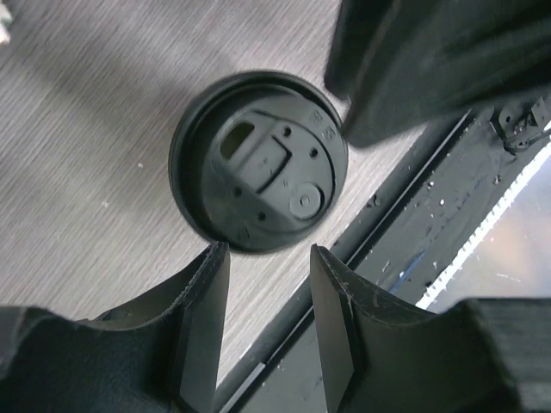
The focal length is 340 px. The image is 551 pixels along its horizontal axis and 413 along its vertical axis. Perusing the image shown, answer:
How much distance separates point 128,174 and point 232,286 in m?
0.123

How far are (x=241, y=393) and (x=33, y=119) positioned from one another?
294 mm

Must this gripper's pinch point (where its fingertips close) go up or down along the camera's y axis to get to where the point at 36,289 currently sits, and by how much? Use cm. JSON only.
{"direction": "down", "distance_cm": 3.6}

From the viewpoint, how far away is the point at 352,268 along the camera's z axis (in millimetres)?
333

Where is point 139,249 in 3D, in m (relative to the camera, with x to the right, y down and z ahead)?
(-0.098, 0.029, 0.241)

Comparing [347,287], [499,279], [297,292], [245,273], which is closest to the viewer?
[347,287]

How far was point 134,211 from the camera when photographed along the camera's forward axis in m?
0.231

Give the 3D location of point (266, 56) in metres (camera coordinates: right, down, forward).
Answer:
(-0.007, -0.105, 0.233)

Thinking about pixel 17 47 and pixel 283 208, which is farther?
pixel 17 47

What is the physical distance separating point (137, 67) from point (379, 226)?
0.254 meters

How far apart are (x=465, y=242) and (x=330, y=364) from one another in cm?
34.5

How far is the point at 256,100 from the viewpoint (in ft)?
0.447

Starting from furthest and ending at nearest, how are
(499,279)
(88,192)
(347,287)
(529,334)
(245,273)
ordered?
(499,279), (245,273), (88,192), (347,287), (529,334)

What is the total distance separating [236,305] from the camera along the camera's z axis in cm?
28.9

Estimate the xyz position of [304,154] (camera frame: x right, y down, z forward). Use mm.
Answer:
(13, -24, 153)

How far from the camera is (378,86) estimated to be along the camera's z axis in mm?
86

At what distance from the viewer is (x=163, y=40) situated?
206 millimetres

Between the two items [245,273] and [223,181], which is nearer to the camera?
[223,181]

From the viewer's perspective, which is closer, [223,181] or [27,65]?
[223,181]

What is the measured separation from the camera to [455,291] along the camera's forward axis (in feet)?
1.319

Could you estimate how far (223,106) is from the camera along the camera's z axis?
0.135 m

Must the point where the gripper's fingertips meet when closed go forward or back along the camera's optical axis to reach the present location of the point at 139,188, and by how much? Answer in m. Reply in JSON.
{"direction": "forward", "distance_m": 0.078}

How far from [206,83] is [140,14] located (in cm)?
5.3

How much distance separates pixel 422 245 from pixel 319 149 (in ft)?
0.822

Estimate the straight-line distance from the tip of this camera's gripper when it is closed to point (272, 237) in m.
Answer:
0.011

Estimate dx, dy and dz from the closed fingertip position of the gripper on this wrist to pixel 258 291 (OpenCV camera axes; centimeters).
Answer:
(-1.2, 5.4, 14.4)

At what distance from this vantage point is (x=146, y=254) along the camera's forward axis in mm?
244
